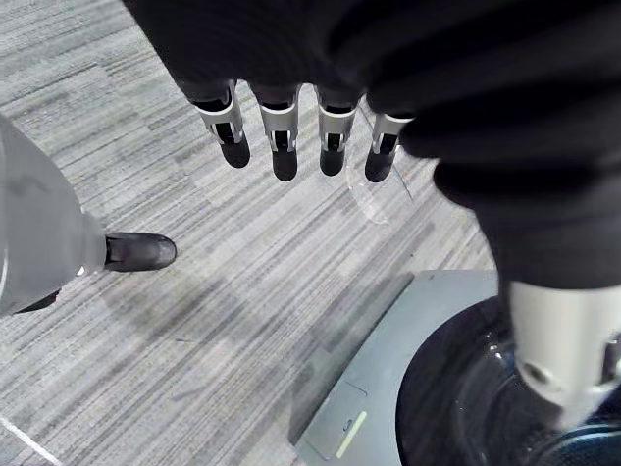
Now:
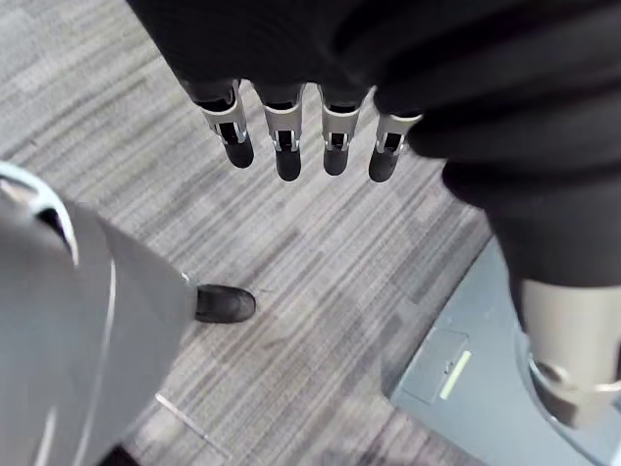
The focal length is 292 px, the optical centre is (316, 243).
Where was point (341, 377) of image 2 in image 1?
[250, 426]
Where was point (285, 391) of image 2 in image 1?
[191, 444]
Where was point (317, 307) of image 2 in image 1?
[235, 357]
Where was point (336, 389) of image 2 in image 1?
[244, 439]
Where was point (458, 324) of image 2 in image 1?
[363, 379]
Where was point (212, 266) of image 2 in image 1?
[124, 312]
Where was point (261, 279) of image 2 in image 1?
[178, 327]
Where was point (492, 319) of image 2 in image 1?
[390, 382]
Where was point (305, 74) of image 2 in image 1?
on the gripper
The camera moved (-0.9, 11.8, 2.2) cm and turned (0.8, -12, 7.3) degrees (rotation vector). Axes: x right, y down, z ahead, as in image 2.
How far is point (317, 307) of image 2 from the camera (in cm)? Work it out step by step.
Same point in image 1: (235, 357)
Lens distortion: small
Without the rotation = (235, 357) rotated by (-0.8, 12, -7.3) degrees = (313, 364)
Disparity in y = 364 − 307 = 57 px
Pixels from centre = 364 − 243 = 121 px
Depth = (focal length × move down − pixels from centre × move ahead) ÷ disparity = (292 × 11.8 − 121 × 2.2) ÷ 57 = (3445.6 − 266.2) ÷ 57 = 3179.4 ÷ 57 = 55.8 cm
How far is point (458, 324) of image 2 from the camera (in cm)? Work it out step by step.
Same point in image 1: (363, 379)
Lens distortion: small
Without the rotation = (363, 379) rotated by (-0.8, 12, -7.3) degrees = (448, 381)
Disparity in y = 381 − 324 = 57 px
Pixels from centre = 381 − 243 = 138 px
Depth = (focal length × move down − pixels from centre × move ahead) ÷ disparity = (292 × 11.8 − 138 × 2.2) ÷ 57 = (3445.6 − 303.6) ÷ 57 = 3142 ÷ 57 = 55.1 cm
